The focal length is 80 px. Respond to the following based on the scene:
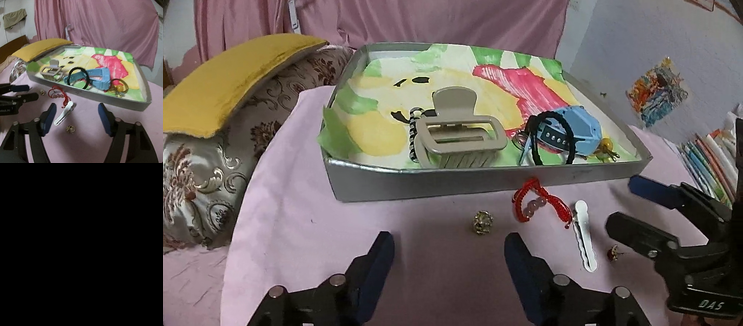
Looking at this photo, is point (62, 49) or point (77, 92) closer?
point (77, 92)

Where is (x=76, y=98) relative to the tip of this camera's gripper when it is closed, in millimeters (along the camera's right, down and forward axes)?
(-3, -6, 36)

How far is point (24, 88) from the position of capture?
0.172 metres

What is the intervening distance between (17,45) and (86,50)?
95.64 inches

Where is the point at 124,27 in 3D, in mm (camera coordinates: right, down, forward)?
(613, -759, 747)

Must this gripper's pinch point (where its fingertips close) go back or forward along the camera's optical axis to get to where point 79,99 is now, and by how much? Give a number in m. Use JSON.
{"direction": "forward", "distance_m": 0.033}

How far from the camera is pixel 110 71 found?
0.233 m

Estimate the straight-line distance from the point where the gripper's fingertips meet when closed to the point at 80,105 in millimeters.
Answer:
25

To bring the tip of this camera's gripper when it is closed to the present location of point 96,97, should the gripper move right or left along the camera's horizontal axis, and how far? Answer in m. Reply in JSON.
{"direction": "right", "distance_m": 0.036}

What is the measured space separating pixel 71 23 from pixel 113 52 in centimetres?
124.5

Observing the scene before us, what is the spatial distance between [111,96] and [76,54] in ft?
0.869

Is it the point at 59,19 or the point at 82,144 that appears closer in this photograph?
the point at 82,144

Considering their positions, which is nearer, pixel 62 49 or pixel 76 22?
pixel 62 49

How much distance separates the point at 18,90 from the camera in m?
0.156

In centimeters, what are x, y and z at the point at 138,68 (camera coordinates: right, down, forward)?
(19.9, -4.6, 21.1)

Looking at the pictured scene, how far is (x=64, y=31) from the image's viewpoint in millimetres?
1180

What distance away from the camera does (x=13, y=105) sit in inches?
3.17

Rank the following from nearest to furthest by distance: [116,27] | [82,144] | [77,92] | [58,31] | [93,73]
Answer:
[82,144], [77,92], [93,73], [116,27], [58,31]

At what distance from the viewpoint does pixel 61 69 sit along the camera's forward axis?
19.0 cm

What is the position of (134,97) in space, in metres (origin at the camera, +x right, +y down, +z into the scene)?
(0.126, 0.037, 0.150)

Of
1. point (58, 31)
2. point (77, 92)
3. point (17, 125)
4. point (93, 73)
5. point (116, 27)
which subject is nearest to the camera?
point (17, 125)

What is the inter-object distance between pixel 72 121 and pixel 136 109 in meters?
0.135

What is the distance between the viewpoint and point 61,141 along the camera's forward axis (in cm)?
9.6

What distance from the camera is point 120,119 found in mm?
70

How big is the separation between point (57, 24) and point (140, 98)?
1.653 meters

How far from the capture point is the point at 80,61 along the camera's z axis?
28.9cm

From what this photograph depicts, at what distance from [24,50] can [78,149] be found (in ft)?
2.379
